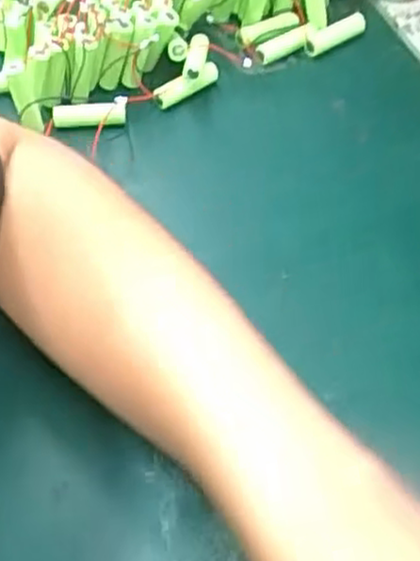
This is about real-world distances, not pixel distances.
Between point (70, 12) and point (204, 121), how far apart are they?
0.389ft

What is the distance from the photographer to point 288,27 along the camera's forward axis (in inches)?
21.34

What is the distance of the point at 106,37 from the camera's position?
0.485 metres

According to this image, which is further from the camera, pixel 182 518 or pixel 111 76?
pixel 111 76

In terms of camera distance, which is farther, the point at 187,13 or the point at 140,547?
the point at 187,13

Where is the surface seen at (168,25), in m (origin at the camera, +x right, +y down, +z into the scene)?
(-0.030, -0.178, 0.503)

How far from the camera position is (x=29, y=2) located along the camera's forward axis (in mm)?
505

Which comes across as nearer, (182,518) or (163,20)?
(182,518)

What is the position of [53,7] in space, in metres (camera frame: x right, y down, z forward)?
(-0.108, -0.187, 0.486)

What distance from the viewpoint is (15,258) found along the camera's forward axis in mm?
306

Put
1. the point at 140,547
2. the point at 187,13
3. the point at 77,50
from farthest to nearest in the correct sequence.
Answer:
the point at 187,13
the point at 77,50
the point at 140,547

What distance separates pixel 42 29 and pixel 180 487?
12.66 inches

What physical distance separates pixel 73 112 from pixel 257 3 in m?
0.179

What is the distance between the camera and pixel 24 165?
1.044 ft

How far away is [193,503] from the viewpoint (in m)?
0.317

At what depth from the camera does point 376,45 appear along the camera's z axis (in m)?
0.559

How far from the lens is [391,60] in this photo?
1.775 ft

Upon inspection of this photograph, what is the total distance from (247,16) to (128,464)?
37.9cm

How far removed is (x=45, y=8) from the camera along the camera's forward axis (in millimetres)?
480

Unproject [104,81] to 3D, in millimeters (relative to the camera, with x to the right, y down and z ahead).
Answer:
(-74, -139, 498)

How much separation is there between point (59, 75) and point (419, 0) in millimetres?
304

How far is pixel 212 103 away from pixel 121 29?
0.080m

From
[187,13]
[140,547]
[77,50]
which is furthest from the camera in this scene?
[187,13]
